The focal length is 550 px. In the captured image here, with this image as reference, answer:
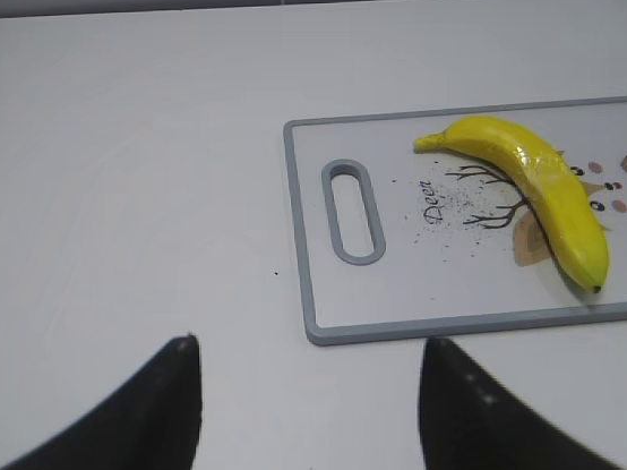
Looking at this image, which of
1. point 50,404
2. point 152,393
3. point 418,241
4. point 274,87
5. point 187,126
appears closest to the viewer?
point 152,393

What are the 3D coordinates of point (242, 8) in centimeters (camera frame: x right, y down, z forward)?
(-8.2, -26.2, 64.2)

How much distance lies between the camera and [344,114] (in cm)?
52.7

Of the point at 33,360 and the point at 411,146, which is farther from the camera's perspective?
the point at 411,146

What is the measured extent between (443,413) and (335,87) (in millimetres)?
484

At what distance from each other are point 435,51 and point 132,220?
1.179 feet

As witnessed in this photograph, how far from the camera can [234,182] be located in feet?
1.54

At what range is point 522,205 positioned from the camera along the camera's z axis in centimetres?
45.0

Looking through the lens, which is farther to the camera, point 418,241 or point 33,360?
point 418,241

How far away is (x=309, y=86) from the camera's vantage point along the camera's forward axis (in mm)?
554

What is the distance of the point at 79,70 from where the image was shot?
0.57m

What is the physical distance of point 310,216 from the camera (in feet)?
1.45

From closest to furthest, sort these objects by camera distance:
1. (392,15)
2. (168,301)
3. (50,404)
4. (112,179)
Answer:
(50,404) → (168,301) → (112,179) → (392,15)

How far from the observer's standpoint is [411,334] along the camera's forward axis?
1.253 feet

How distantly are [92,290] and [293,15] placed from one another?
397mm

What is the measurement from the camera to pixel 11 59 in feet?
1.90

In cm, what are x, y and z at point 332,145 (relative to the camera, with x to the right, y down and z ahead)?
(1.7, -8.0, 49.3)

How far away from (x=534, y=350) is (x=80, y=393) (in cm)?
29.8

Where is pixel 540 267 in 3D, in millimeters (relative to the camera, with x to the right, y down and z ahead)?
(166, 24, 413)

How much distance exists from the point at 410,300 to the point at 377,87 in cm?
24.9

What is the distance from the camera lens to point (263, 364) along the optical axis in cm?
36.9

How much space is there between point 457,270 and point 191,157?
24.6 centimetres

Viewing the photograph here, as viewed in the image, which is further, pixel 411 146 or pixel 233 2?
pixel 233 2
